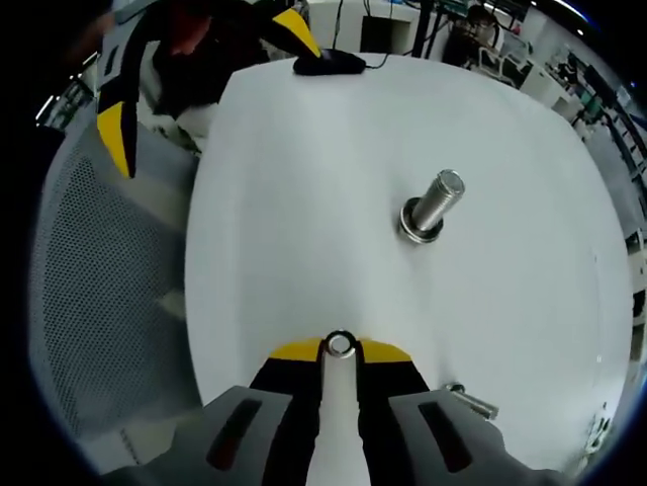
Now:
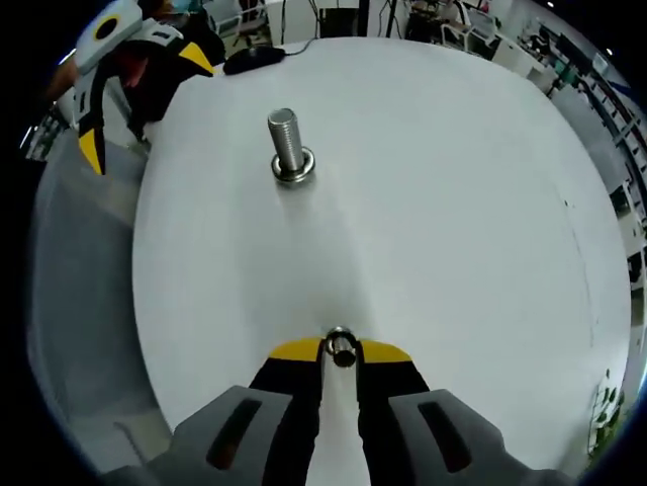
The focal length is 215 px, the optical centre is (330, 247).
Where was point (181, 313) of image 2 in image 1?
hidden
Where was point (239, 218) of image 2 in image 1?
[355, 268]
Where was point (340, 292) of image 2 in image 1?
[451, 349]
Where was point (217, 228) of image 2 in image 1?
[327, 276]
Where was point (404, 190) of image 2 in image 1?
[499, 255]
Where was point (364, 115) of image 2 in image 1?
[463, 166]
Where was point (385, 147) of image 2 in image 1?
[484, 206]
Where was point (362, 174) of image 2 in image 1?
[470, 235]
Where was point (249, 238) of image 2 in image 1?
[369, 294]
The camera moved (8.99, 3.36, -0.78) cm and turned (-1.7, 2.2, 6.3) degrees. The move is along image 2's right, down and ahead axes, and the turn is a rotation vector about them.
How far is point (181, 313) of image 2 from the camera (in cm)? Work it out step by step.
Match in image 1: hidden, so can't triangulate
Depth by eye ≈ 14.4 cm
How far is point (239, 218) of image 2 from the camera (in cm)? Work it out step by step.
Match in image 1: (355, 268)
Lens distortion: too large to triangulate
Depth by eye ≈ 16.7 cm
